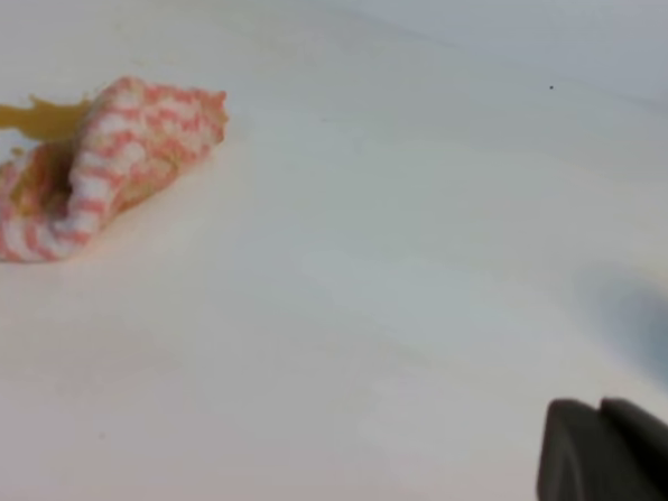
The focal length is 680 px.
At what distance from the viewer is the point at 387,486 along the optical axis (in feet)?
0.813

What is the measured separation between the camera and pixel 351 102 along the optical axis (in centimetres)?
45.6

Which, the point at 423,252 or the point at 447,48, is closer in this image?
the point at 423,252

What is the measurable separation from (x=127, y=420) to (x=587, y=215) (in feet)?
1.020

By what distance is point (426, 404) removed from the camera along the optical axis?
0.282 metres

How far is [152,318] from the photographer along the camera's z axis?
27.5 cm

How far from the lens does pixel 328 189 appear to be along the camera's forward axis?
0.374m

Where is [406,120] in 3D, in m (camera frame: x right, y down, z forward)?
(0.048, -0.087, 0.460)

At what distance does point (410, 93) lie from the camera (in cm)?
49.0

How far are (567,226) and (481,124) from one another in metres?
0.109

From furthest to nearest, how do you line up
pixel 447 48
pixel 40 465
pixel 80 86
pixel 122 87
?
pixel 447 48
pixel 80 86
pixel 122 87
pixel 40 465

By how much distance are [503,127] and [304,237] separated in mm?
222

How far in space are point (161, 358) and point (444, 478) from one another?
117 millimetres

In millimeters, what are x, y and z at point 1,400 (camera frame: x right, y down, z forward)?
(-113, 51, 230)

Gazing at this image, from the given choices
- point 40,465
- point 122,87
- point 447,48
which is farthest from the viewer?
point 447,48

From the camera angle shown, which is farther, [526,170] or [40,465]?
[526,170]

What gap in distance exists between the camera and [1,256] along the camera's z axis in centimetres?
26.9

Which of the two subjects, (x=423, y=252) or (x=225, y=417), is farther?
(x=423, y=252)

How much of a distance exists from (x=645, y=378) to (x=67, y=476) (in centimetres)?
25.5

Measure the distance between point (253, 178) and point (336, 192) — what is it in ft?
0.152

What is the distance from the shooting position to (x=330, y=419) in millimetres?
263

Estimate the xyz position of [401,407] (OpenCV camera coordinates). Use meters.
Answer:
(0.028, 0.064, 0.277)

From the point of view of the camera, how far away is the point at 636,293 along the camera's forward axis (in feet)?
1.251
